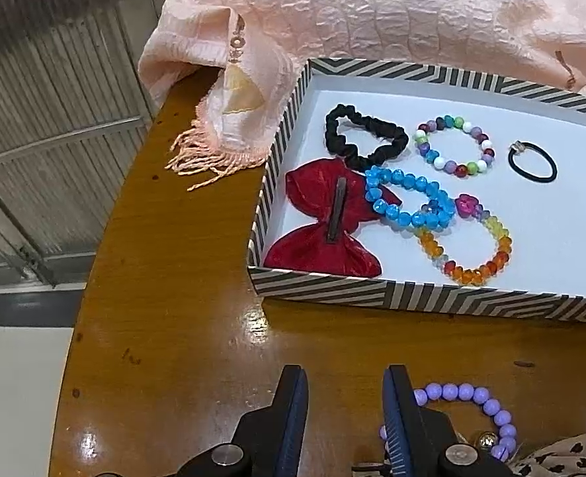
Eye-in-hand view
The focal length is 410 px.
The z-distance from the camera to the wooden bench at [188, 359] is 23.4 centimetres.
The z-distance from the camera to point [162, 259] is 28.2 centimetres.
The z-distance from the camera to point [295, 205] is 28.7 centimetres.
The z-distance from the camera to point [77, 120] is 79.0 centimetres.
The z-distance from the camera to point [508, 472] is 6.2 centimetres.
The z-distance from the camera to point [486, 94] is 33.2 centimetres.
